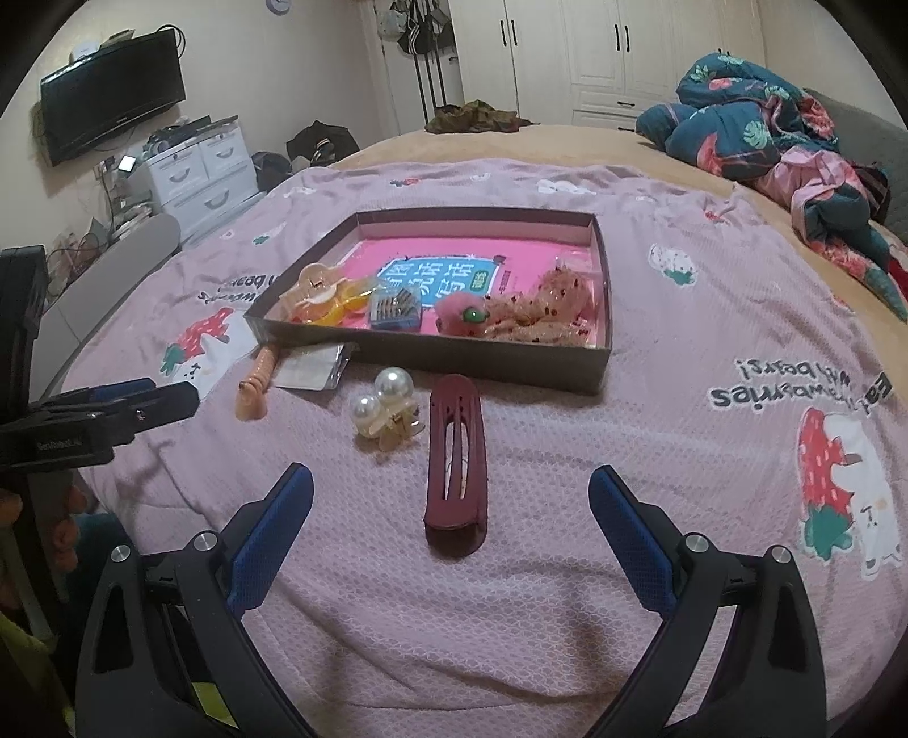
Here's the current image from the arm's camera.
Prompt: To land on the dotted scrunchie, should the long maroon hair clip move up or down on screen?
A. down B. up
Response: B

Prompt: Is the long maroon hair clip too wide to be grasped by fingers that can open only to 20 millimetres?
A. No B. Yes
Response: B

